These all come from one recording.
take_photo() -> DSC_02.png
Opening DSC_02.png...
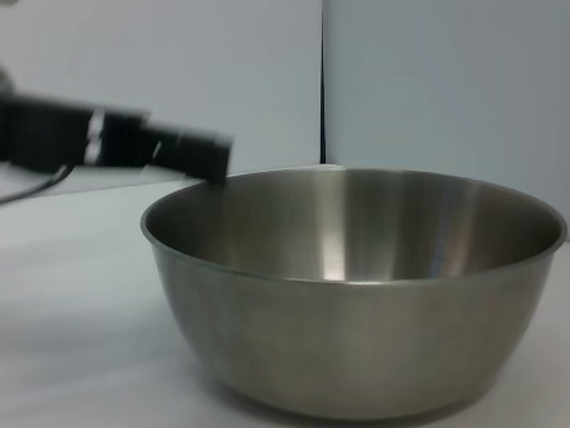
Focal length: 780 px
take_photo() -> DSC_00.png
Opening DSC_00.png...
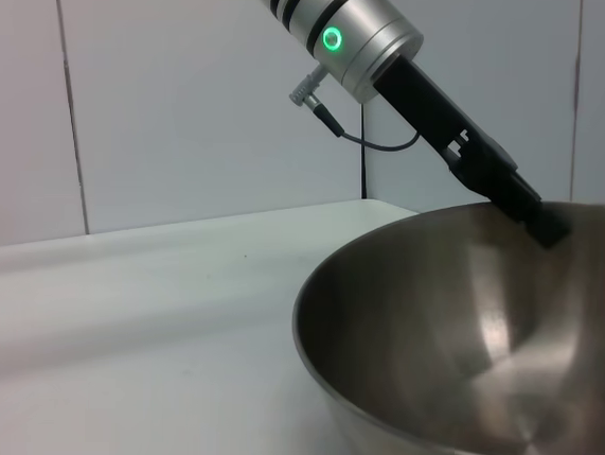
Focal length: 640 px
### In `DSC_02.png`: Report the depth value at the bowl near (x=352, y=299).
33.0 centimetres

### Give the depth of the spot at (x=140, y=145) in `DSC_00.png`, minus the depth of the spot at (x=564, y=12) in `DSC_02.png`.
21.2 centimetres

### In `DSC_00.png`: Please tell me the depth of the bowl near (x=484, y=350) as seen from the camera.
37.4 centimetres

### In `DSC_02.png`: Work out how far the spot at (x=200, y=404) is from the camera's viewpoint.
40.7 centimetres

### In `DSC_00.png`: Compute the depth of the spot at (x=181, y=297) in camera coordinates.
59.2 centimetres

